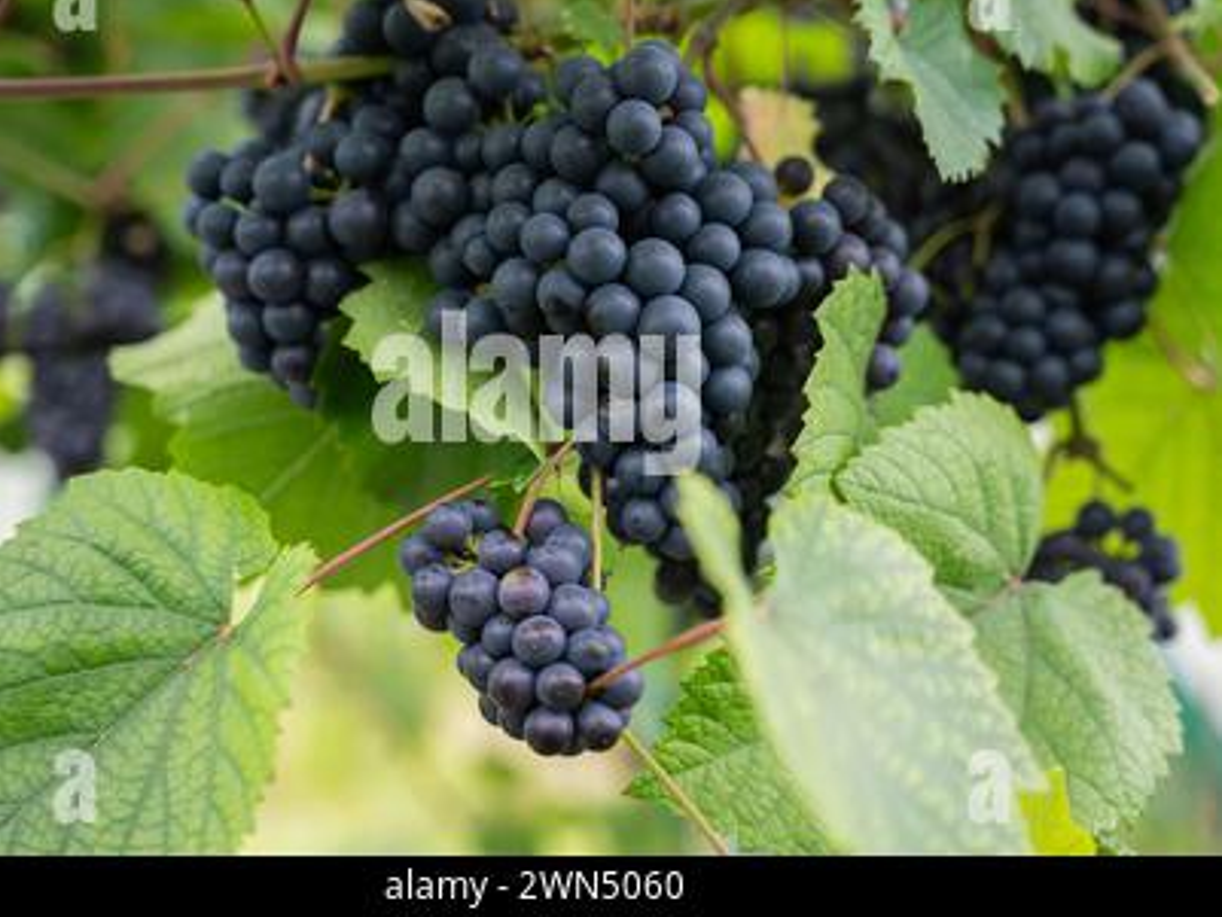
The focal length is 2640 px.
What's the minimum gripper opening that fits around the vine stem seen at 391,531?
0.3 centimetres
Work out how far the green leaf seen at 99,680 is from the camera's viewpoint.
58.4 centimetres
Between the bunch of grapes seen at 1074,245 and the green leaf seen at 99,680, what's the distance?
30.6 centimetres
Need depth of the bunch of grapes seen at 1074,245 from the camera.
73.1 centimetres
